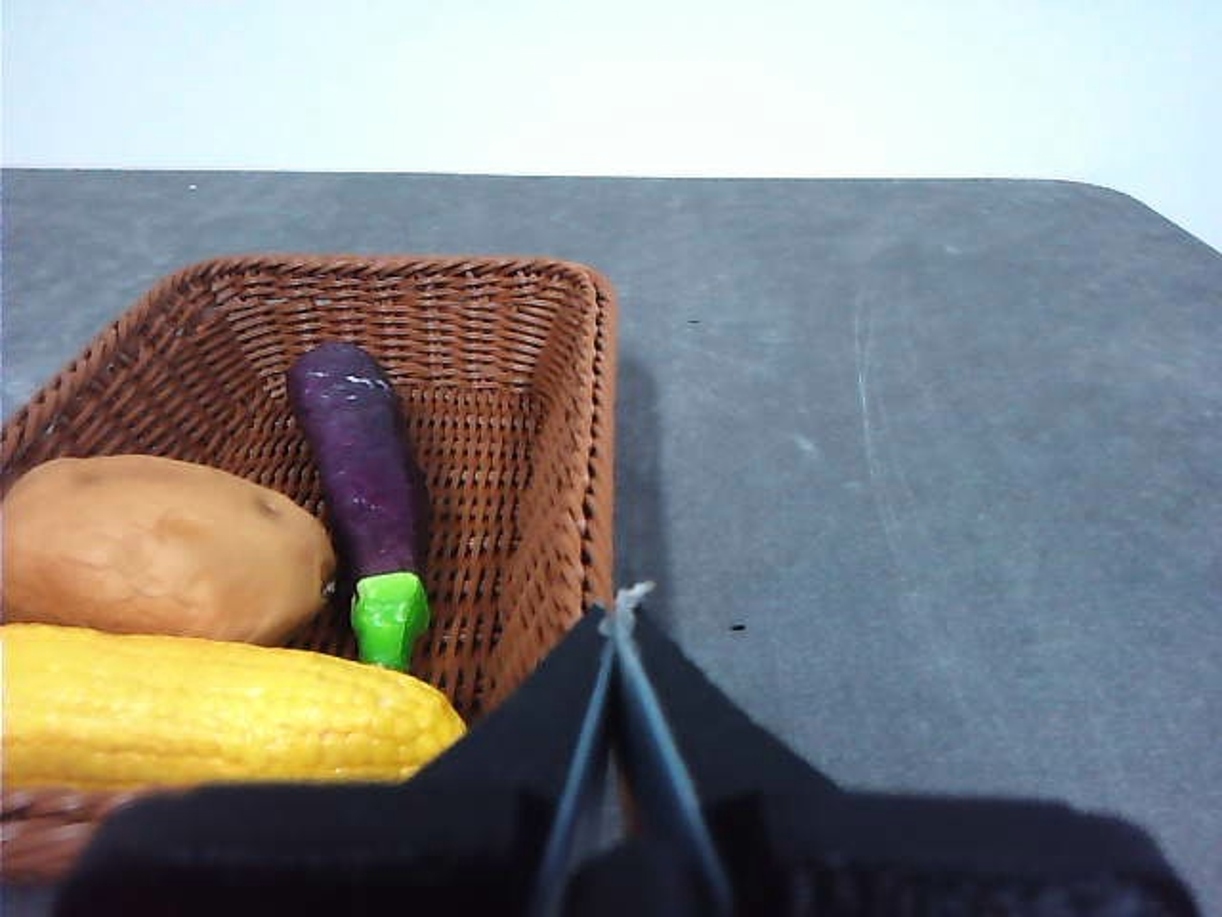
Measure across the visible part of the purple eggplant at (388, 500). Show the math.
Real size ≈ 3.0 cm
Endpoints: (331, 516), (421, 492)
Size in pixels = √((421 - 331)² + (516 - 492)²) = 93 px
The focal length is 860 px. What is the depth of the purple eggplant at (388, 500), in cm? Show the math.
Depth = focal length · real size / size in pixels = 860 · 3.0 / 93 = 27.7 cm
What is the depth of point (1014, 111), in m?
0.693
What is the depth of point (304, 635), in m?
0.274
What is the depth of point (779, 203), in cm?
67.1
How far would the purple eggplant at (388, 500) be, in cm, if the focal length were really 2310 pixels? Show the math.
Depth = focal length · real size / size in pixels = 2310 · 3.0 / 93 = 74.5 cm
